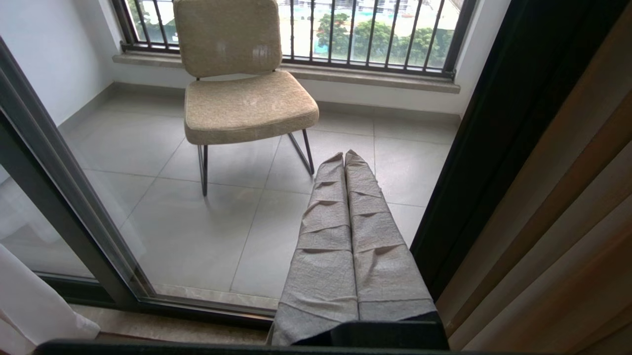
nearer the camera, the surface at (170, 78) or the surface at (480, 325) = The surface at (480, 325)
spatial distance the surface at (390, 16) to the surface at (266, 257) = 1.40 metres
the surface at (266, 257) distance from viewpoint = 1.33 metres
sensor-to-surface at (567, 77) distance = 0.45 metres
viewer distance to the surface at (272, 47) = 1.63 metres
